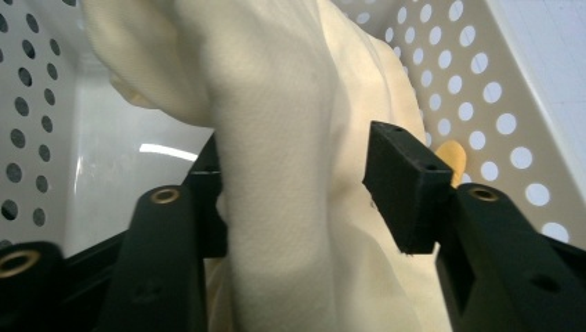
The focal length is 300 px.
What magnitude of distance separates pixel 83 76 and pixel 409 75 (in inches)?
7.47

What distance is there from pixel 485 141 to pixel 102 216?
0.19 m

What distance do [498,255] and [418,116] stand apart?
12.5 cm

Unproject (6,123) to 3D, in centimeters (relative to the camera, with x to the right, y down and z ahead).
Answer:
(-11.2, -1.7, 11.6)

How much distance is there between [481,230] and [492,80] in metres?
0.09

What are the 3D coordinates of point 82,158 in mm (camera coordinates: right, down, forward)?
(-112, -4, 158)

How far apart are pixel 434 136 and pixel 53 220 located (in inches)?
7.57

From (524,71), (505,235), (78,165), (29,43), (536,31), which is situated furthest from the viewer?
(536,31)

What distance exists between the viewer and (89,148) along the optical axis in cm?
16.0

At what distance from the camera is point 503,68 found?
12.0 cm

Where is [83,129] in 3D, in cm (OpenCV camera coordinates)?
(-11.5, -2.0, 16.3)

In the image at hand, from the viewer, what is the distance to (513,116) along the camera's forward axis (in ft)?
0.39

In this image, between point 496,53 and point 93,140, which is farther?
point 93,140

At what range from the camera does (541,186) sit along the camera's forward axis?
111mm

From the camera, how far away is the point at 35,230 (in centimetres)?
12.4

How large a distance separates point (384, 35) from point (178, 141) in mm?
145

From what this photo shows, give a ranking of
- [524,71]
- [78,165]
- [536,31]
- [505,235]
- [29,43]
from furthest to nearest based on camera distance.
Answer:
[536,31] → [78,165] → [29,43] → [524,71] → [505,235]

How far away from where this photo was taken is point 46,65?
145 mm

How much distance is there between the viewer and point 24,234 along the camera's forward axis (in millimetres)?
117

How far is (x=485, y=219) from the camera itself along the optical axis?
0.223ft

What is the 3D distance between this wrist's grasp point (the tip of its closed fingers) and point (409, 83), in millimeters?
103

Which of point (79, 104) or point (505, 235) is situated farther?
point (79, 104)

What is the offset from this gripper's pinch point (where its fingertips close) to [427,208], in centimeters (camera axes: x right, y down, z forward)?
(3.1, 1.6, -2.7)

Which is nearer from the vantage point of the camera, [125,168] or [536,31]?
[125,168]

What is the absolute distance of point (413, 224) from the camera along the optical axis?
0.270ft

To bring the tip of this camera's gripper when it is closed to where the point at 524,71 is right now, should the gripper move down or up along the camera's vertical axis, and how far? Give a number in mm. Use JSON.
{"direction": "up", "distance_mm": 32}

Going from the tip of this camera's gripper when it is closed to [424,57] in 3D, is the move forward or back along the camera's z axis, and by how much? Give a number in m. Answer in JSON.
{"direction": "forward", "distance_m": 0.055}
